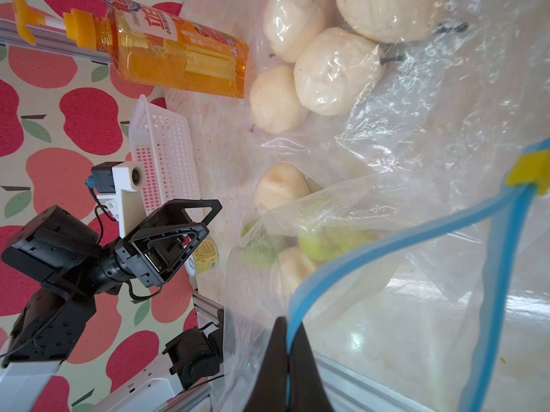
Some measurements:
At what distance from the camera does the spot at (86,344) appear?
63.3cm
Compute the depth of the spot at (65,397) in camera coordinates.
60.4cm
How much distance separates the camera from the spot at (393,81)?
21.5cm
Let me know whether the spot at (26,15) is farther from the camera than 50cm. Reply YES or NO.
NO
